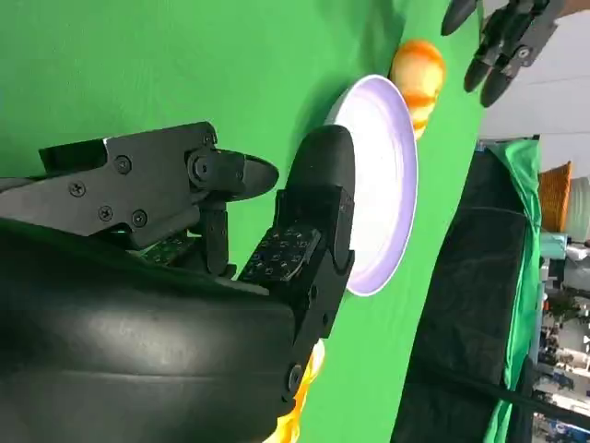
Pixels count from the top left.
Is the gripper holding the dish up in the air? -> No, the dish is resting on the green surface.
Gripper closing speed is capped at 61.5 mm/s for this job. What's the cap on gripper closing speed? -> 61.5 mm/s
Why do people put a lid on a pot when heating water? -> The lid traps heat and steam, so the water boils sooner.
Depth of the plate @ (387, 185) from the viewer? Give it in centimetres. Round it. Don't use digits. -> Thirty-four centimetres.
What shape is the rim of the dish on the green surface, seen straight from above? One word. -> Round
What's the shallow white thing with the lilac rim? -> A plate or shallow dish
